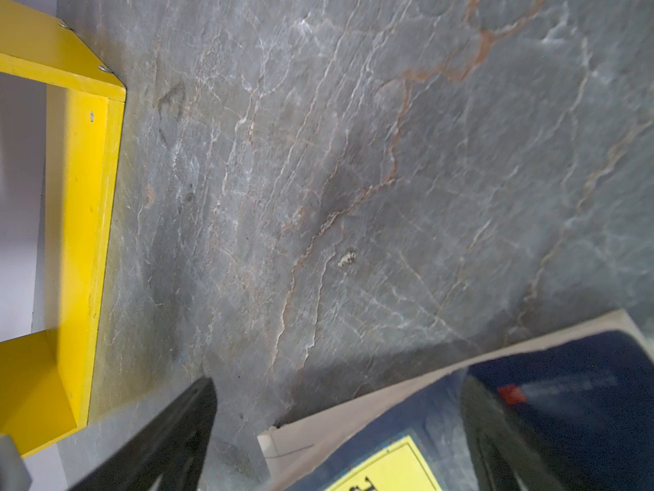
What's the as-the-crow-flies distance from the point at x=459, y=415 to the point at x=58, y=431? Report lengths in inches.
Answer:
24.2 in.
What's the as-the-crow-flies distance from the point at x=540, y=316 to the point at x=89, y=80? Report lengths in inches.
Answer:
13.0 in.
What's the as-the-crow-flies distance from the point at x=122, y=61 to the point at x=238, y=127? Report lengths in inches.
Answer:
6.9 in.
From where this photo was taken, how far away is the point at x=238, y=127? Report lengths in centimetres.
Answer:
16.3 cm.
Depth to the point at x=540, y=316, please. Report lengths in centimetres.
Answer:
8.6 cm.
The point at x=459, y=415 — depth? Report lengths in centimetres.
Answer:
9.8 cm.
